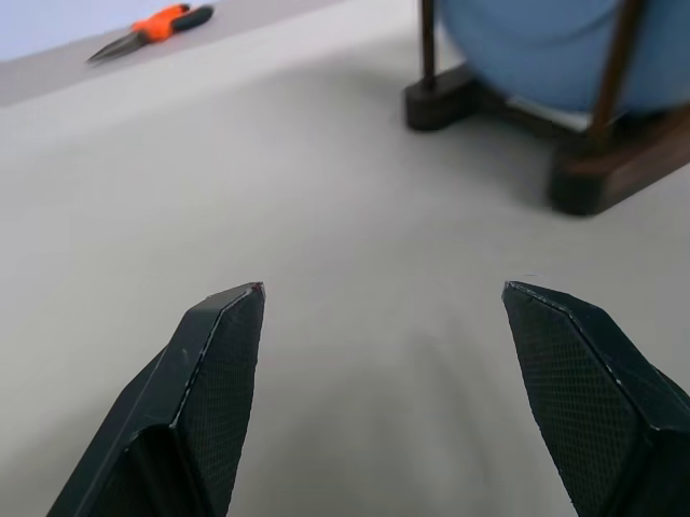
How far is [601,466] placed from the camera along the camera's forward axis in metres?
0.07

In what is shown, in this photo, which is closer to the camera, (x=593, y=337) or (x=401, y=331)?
(x=593, y=337)

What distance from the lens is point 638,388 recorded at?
6.1 centimetres

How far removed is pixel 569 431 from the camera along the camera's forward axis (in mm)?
74

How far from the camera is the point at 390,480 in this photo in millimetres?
98

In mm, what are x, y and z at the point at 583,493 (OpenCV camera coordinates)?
(39, 39, 70)

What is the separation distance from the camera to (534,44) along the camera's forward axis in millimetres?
150

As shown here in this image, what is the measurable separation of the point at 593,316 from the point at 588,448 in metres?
0.02

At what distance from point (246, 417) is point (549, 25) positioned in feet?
0.50

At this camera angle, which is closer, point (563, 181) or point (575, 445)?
point (575, 445)

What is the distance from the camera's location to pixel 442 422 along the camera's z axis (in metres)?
0.10

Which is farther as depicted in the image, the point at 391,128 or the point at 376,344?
the point at 391,128

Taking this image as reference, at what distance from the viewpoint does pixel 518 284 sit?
98mm

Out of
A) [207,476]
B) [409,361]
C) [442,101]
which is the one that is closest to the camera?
[207,476]

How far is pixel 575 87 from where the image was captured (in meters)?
0.15

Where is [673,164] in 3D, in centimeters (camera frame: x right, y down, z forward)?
(12.1, -3.6, 15.6)

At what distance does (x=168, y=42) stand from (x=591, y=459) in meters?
0.51

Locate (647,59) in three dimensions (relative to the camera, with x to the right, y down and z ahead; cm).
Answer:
(9.2, -6.2, 12.9)

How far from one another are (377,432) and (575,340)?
55mm

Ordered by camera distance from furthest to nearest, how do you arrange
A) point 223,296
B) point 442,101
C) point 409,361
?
point 442,101 > point 409,361 > point 223,296

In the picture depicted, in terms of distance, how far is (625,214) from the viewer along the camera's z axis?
155 mm

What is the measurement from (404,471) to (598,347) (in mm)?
54

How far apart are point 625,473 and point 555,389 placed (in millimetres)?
20
